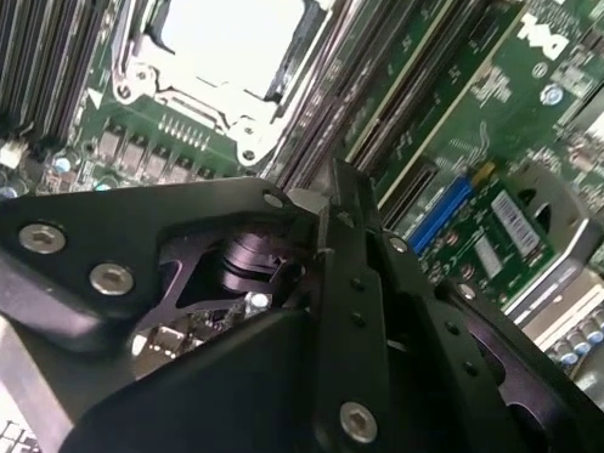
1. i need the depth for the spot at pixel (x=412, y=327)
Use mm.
The camera is 102 mm from the spot at pixel (x=412, y=327).
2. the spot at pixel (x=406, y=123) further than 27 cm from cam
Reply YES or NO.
NO.
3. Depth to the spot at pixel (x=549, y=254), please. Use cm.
Maybe 14.4 cm.
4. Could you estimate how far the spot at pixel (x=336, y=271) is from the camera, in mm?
That's 99 mm.
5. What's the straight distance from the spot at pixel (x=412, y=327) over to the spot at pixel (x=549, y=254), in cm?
I'd say 6.8 cm.
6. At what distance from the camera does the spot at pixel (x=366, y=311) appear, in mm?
It's roughly 90 mm from the lens.
